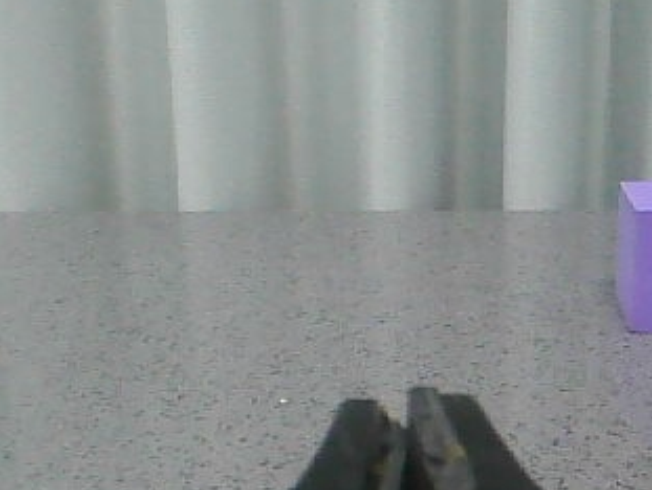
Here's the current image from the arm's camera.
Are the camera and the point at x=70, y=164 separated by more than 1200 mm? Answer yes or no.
no
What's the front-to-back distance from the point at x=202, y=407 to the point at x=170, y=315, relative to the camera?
107 mm
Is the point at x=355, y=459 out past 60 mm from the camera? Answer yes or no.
yes
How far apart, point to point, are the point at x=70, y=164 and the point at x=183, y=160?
90 mm
